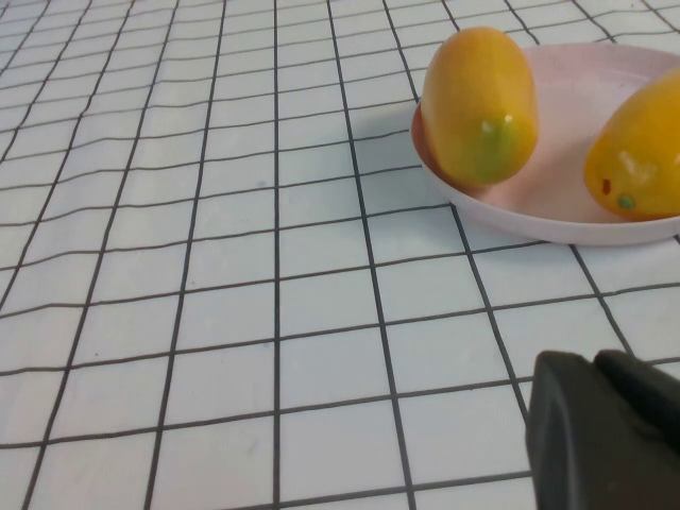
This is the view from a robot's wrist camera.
- So is the checked cloth at (214, 267) further from the camera than 46 cm, would you say? (Y/N)
- N
- the depth at pixel (445, 56)? Roughly is fine.
- 34 cm
- Estimate how far the checked cloth at (214, 267) lies from pixel (448, 214) in the physical scene. Roughly is fine.
- 13 cm
- Depth estimate for pixel (448, 214), please. Roughly is fine.
- 35 cm
